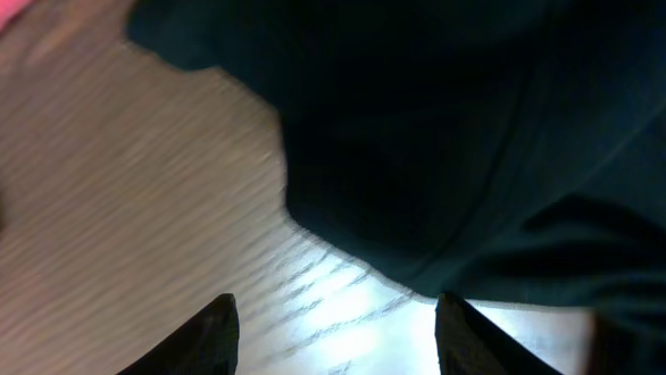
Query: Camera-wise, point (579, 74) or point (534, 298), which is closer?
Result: point (579, 74)
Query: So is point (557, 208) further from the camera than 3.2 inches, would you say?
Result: Yes.
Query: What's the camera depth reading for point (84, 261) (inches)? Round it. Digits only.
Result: 7
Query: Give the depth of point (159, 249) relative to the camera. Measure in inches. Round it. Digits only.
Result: 6
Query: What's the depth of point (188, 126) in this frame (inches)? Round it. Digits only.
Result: 6
